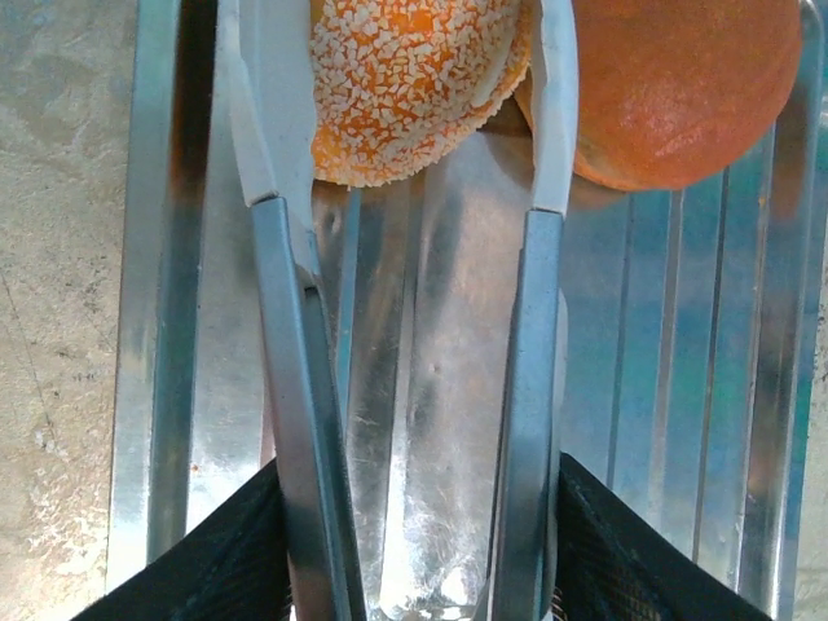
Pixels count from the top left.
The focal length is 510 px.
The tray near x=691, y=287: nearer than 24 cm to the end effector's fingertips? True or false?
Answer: true
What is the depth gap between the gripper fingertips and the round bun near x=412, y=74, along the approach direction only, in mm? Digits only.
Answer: 56
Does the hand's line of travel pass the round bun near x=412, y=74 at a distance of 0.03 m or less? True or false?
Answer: false
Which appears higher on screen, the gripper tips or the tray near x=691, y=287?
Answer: the tray near x=691, y=287
